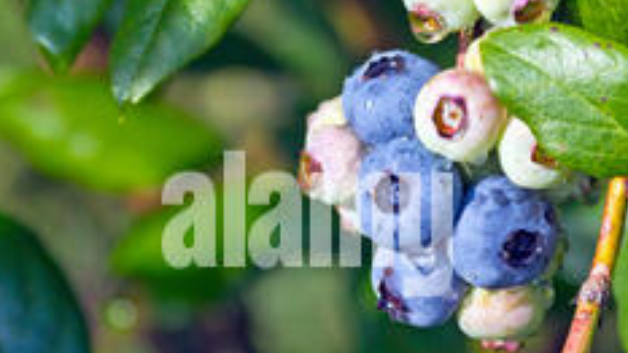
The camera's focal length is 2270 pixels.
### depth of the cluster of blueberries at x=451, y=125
28.1 centimetres

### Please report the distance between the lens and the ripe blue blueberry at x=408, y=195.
28.9 centimetres

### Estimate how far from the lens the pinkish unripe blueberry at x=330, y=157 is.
29.9 centimetres

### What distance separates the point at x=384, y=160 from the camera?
29.1 centimetres

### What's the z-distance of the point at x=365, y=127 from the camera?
29.3 centimetres

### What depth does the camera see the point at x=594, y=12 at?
28.1 centimetres

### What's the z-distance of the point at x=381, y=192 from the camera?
28.8 centimetres

